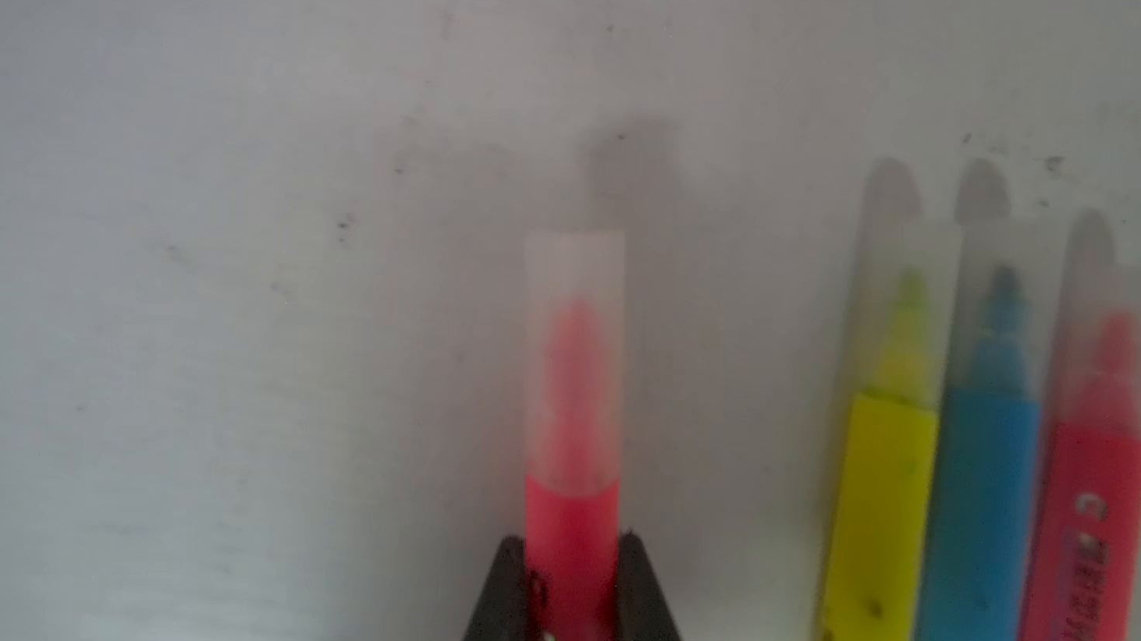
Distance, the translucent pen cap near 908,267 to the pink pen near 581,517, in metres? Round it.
0.09 metres
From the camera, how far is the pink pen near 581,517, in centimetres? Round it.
8 centimetres
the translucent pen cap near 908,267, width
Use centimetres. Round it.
2 centimetres
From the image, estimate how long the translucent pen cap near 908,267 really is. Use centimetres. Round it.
4 centimetres
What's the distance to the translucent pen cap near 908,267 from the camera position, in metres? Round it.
0.11 metres
